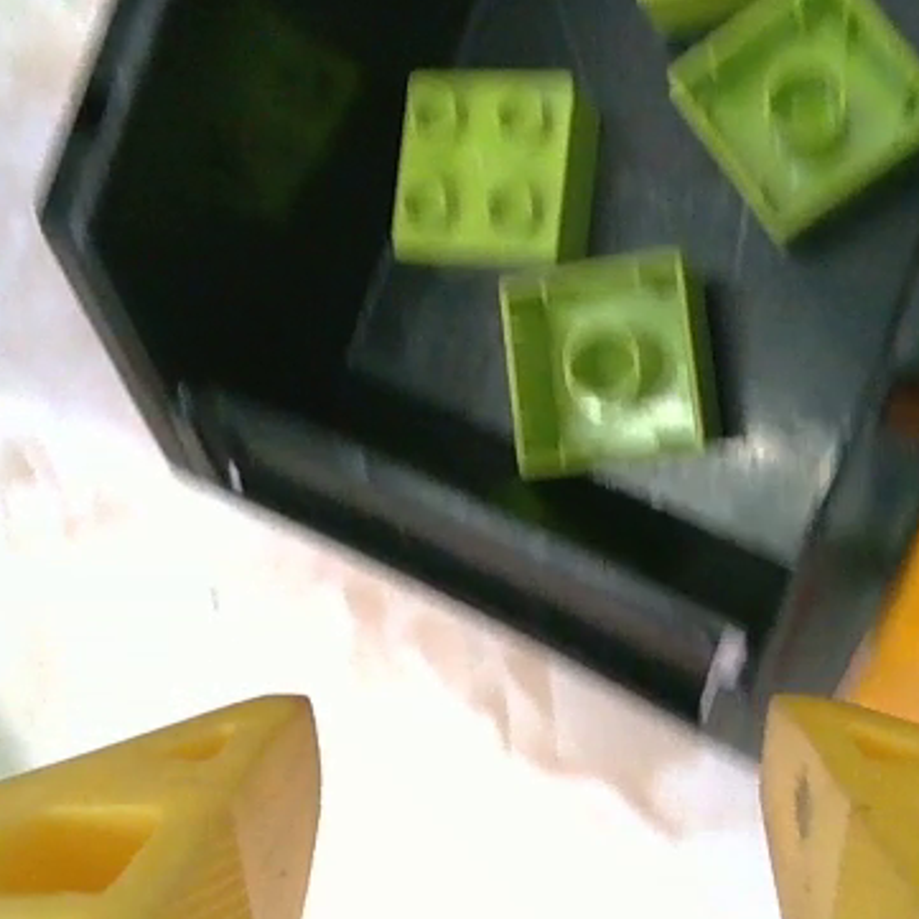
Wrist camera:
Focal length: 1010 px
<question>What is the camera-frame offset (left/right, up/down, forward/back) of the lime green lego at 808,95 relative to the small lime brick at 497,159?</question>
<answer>5.0cm right, then 0.7cm up, then 1.8cm back</answer>
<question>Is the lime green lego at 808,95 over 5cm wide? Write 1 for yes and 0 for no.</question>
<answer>0</answer>
